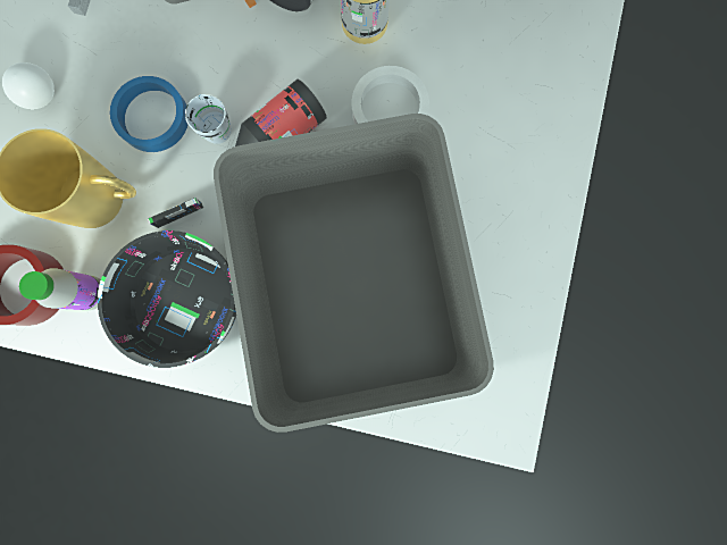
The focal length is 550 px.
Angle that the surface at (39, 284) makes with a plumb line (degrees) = 90
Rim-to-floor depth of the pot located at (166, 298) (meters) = 0.062
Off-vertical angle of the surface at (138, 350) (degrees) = 8
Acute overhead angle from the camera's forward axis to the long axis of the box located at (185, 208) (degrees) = 64
